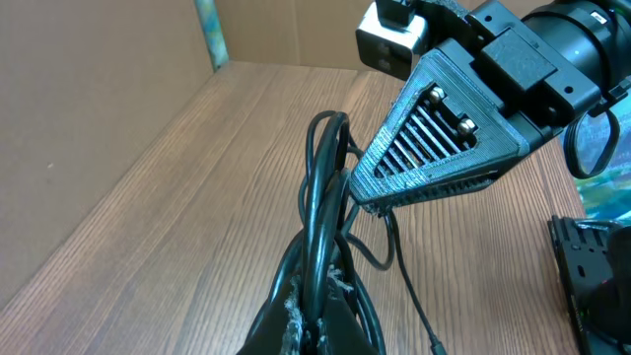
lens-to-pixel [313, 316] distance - 3.0 in
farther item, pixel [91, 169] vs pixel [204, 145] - Pixel [204, 145]
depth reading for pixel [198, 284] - 17.9 in
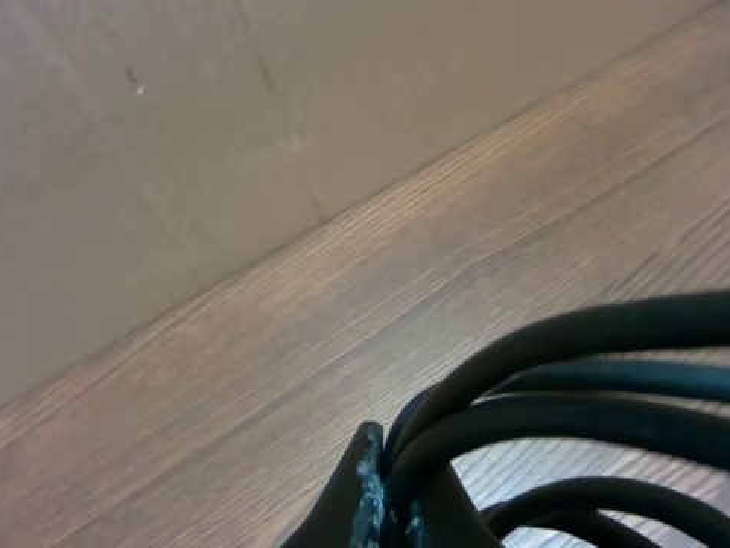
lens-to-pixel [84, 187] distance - 16.8 in
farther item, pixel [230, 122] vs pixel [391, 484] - Pixel [230, 122]
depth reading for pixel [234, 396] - 18.4 in
